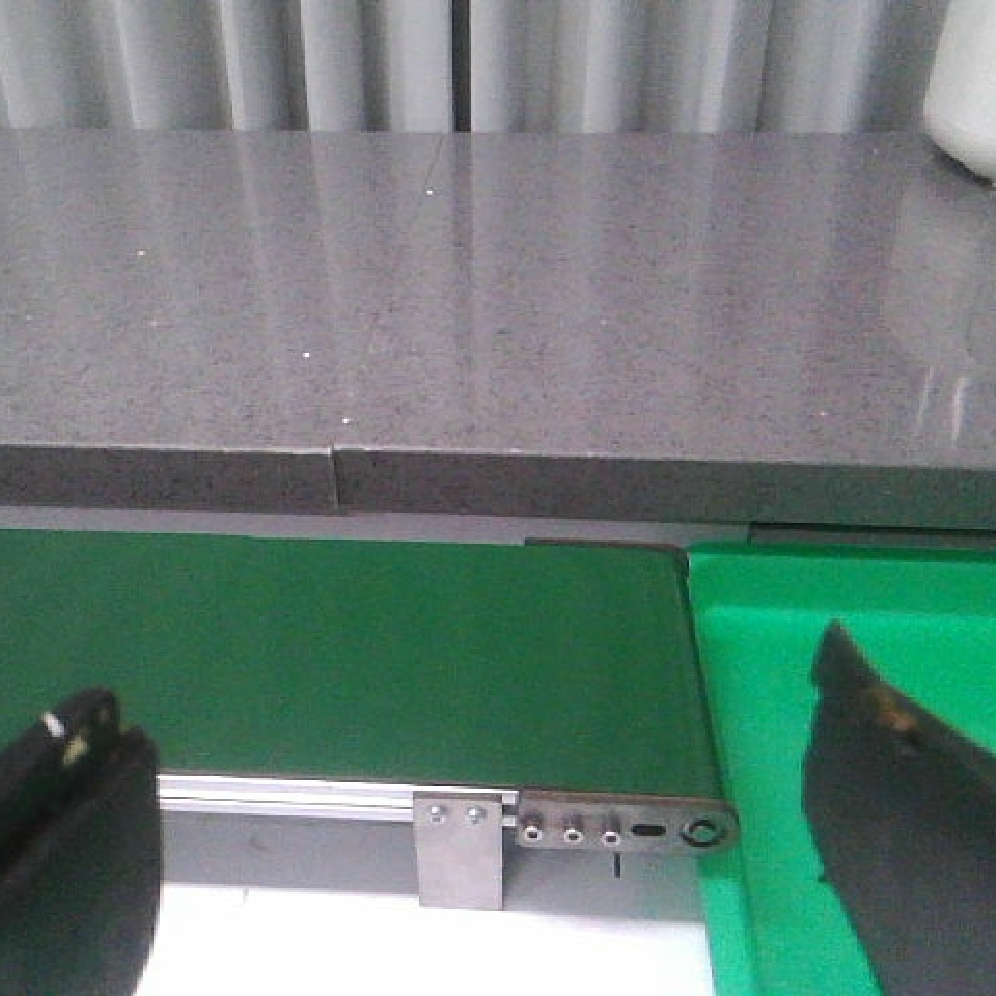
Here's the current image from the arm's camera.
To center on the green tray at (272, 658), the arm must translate left.
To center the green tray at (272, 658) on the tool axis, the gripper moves 83 mm to the left and 158 mm down.
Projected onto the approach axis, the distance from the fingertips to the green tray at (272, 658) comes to 286 mm.
